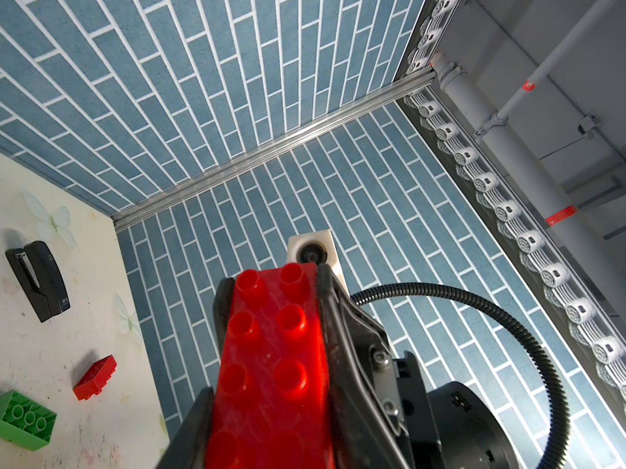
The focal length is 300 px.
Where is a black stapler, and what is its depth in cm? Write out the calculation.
Position in the image: (30, 260)
Edges: (24, 247), (59, 313)
Apparent size = sqrt((59 - 24)^2 + (313 - 247)^2) = 75 px
True size ≈ 9.7 cm
Distance = focal length * true size / apparent size = 300 * 9.7 / 75 = 38.8 cm
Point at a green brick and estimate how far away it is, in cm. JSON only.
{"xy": [19, 419], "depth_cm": 32.1}
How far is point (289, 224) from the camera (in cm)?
77.3
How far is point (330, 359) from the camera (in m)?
0.090
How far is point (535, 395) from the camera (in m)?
0.618
